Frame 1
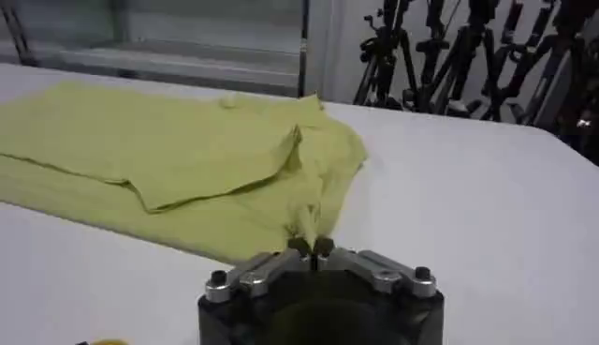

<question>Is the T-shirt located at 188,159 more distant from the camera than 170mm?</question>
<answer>Yes.</answer>
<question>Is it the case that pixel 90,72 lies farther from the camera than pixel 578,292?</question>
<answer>Yes.</answer>
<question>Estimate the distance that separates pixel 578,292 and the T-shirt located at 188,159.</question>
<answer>360mm.</answer>
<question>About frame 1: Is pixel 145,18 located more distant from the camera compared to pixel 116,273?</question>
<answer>Yes.</answer>
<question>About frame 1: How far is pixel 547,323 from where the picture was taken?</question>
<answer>191mm.</answer>
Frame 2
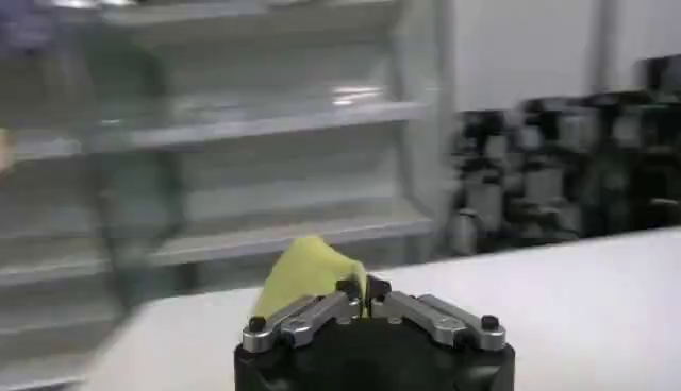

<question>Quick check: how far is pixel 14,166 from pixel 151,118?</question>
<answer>547mm.</answer>
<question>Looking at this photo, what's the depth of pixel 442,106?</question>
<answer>978mm.</answer>
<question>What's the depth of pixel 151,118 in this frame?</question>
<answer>1247mm.</answer>
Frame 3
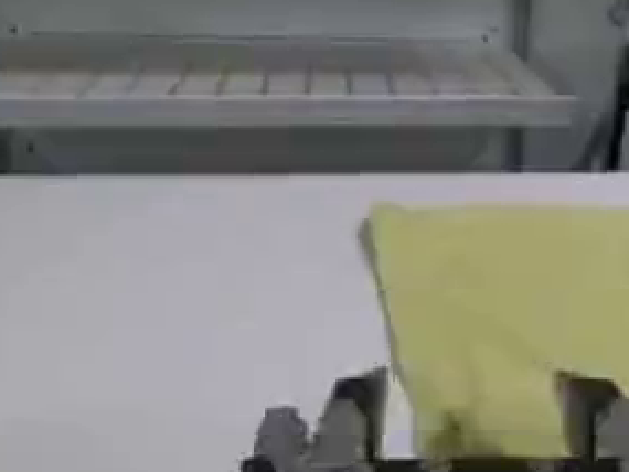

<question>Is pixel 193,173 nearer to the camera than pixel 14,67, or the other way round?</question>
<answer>Pixel 14,67.</answer>
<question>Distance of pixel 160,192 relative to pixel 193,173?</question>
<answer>850mm.</answer>
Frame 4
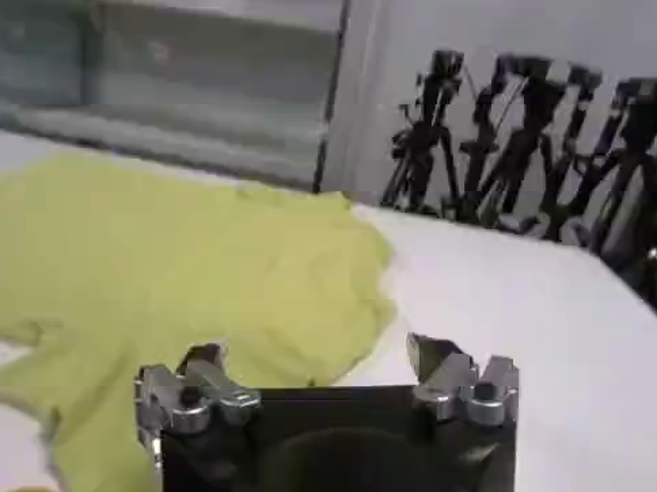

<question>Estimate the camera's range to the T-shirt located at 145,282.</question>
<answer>327mm.</answer>
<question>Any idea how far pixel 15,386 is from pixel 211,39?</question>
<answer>1262mm.</answer>
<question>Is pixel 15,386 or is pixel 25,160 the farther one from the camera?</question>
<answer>Pixel 25,160.</answer>
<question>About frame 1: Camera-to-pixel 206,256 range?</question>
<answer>228mm.</answer>
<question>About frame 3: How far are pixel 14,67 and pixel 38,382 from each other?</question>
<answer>887mm.</answer>
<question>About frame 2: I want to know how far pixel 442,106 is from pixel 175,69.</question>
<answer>1003mm.</answer>
